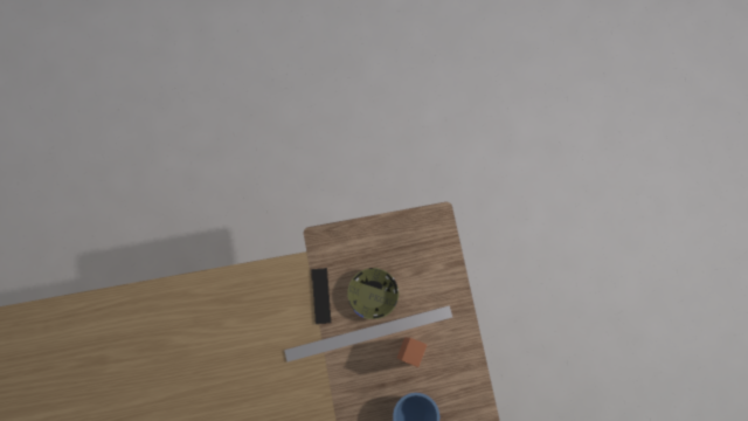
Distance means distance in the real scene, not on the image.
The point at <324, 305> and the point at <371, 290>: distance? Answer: Approximately 0.081 m
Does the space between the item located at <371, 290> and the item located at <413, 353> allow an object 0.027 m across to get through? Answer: Yes
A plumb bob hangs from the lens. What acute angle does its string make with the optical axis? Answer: Approximately 11°
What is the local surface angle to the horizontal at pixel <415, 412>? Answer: Approximately 0°
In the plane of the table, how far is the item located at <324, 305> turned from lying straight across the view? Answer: Approximately 85°
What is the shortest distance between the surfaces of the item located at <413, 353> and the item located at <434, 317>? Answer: Approximately 0.011 m
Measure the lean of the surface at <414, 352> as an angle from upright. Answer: Approximately 90°
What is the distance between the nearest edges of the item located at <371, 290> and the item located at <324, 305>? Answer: Approximately 0.037 m
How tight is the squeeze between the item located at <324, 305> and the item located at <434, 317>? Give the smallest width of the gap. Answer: Approximately 0.022 m
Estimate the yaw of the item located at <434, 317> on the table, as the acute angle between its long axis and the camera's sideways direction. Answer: Approximately 15°
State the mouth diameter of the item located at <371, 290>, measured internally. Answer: Approximately 0.080 m
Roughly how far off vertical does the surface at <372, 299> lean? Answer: Approximately 90°
